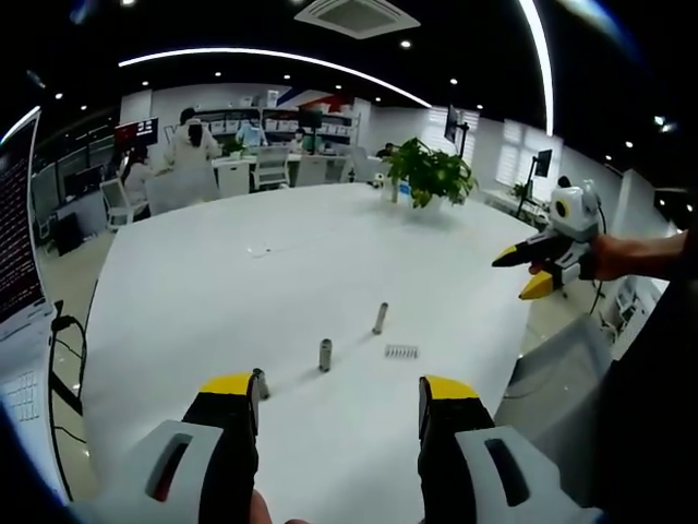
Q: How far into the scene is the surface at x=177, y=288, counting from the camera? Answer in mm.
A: 393
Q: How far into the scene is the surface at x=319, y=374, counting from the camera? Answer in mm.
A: 290
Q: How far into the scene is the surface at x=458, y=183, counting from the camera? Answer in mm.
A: 764
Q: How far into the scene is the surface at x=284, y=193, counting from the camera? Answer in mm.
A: 1074
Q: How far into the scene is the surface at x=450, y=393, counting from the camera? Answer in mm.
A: 81
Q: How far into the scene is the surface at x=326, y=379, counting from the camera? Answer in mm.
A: 286
